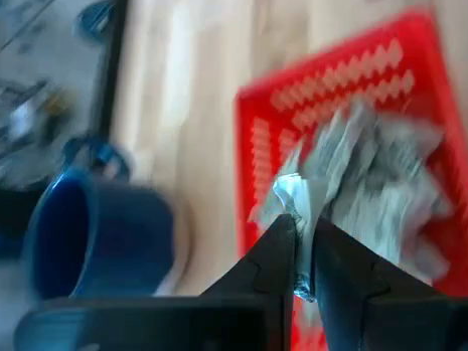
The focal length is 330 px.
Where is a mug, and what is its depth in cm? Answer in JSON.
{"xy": [99, 245], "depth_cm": 20.7}
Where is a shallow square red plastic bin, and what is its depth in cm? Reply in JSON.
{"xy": [384, 65], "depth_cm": 17.0}
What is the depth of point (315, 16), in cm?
24.7
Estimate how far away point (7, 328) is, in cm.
233.3
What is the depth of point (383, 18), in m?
0.213
